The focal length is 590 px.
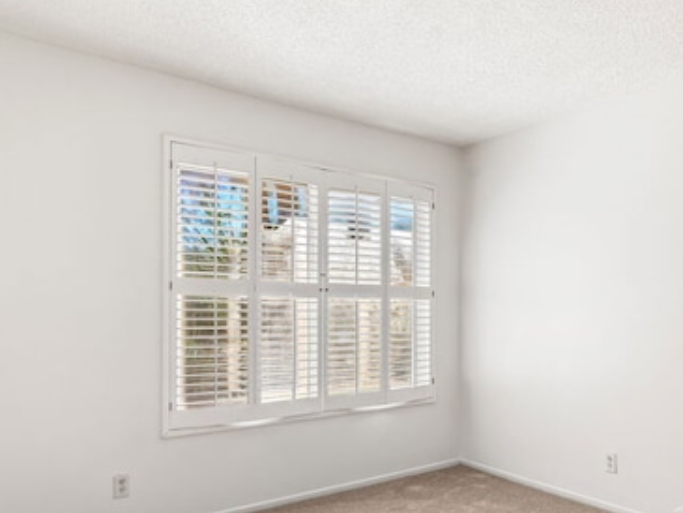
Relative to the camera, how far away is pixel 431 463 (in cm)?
412

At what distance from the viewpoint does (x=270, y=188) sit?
356 centimetres

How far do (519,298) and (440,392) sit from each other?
925 mm

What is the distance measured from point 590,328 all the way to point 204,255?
2285 millimetres

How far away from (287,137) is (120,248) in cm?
118

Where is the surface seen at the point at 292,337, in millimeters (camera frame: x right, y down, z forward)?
(-282, 498, 3558)

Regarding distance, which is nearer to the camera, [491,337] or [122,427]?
[122,427]

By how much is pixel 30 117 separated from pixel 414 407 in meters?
2.80

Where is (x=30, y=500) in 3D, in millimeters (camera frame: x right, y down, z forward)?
(-1421, 1136, 2796)

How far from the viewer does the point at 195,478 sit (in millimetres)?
3208

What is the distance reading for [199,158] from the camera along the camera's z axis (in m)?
3.35

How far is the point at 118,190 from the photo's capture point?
10.3 feet

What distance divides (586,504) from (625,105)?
7.75ft

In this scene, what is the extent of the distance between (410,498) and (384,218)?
184 centimetres

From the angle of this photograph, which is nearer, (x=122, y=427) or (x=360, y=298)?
(x=122, y=427)

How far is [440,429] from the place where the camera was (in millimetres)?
4199

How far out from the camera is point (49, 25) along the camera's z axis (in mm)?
2857

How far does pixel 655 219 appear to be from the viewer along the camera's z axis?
3089 millimetres

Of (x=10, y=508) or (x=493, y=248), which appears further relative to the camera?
(x=493, y=248)

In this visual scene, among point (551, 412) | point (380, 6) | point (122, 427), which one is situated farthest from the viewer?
point (551, 412)

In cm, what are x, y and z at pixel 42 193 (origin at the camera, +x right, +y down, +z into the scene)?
(-138, -28, 296)

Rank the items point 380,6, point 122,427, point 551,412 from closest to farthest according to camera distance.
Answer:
point 380,6 < point 122,427 < point 551,412

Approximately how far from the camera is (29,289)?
289 centimetres
